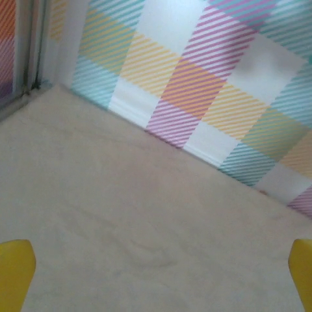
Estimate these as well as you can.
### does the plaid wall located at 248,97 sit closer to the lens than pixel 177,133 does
yes

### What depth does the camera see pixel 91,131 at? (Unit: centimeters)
46.3 centimeters

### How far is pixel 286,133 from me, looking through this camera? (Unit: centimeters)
45.9 centimeters

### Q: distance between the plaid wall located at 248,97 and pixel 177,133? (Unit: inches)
5.9 inches

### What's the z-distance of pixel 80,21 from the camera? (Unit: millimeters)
442 millimeters

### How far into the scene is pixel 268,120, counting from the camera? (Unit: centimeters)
45.4 centimeters

